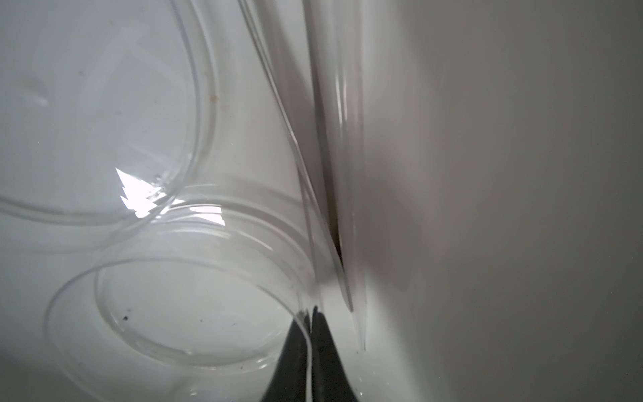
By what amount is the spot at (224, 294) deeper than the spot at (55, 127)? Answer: Approximately 4.0 centimetres.
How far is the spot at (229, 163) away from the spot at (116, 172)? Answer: Approximately 3.8 centimetres.
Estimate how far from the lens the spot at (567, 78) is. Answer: Approximately 8.5 centimetres.
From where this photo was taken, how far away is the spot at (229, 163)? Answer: Approximately 8.3 centimetres.
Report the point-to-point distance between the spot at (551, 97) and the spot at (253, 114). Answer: Approximately 11.4 centimetres.
